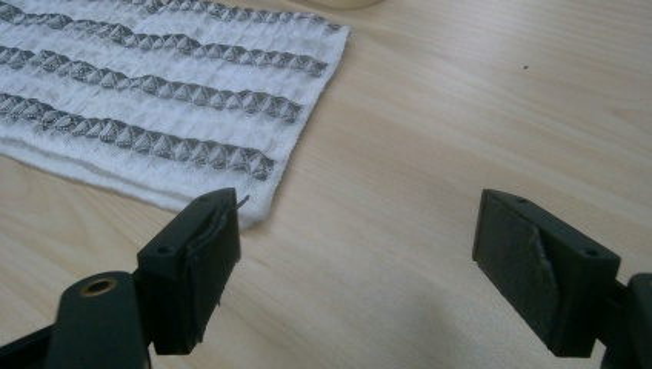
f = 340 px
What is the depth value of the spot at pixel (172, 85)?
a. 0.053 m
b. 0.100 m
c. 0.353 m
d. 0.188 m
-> d
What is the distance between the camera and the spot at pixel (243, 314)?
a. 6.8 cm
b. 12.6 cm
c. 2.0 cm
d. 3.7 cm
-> b
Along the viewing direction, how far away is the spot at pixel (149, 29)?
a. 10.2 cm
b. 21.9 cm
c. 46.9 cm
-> b
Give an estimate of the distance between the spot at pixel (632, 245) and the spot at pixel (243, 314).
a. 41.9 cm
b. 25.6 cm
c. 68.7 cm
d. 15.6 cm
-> d
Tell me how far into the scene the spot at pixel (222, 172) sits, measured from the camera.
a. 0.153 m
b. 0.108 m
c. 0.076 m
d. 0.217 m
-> a
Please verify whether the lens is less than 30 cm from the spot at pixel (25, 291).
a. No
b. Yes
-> b
